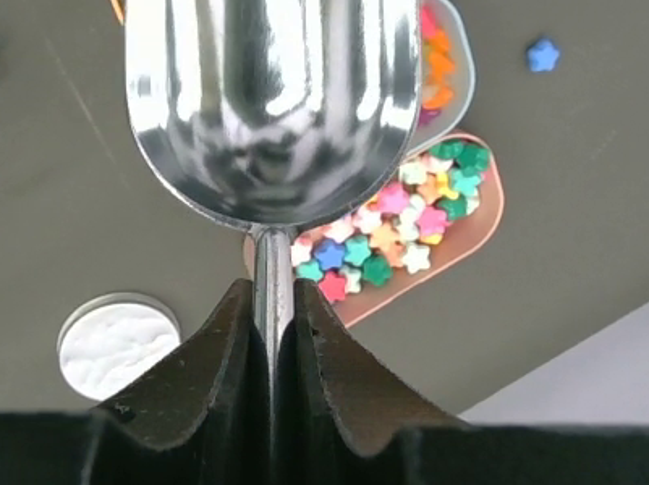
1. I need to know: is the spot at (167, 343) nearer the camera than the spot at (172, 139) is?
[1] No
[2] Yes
[1] No
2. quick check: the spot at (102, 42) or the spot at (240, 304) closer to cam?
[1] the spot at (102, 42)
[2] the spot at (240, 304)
[2] the spot at (240, 304)
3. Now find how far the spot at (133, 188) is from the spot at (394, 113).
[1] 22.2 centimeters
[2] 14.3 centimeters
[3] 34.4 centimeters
[3] 34.4 centimeters
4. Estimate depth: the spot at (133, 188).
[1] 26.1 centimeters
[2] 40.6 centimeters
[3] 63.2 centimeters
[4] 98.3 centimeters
[2] 40.6 centimeters
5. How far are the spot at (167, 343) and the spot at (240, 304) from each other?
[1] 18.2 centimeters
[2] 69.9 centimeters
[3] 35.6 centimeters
[3] 35.6 centimeters
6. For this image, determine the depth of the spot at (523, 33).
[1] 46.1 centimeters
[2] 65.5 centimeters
[1] 46.1 centimeters
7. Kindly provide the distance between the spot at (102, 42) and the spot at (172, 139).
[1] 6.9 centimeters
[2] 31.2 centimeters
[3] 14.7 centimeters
[2] 31.2 centimeters
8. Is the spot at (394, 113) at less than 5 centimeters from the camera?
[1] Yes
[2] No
[2] No
